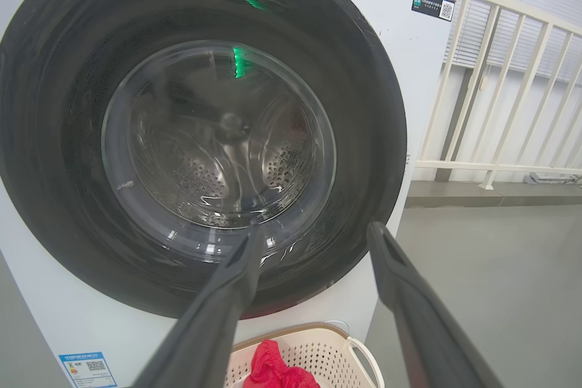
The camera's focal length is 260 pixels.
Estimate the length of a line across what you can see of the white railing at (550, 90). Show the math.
Actual span ≈ 84.3 cm
Edge pixels: (528, 172), (569, 22)
Span in pixels = sqrt((569 - 528)^2 + (172 - 22)^2) = 156 px
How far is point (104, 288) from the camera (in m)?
0.351
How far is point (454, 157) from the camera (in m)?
1.560
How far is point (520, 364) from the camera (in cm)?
71.5
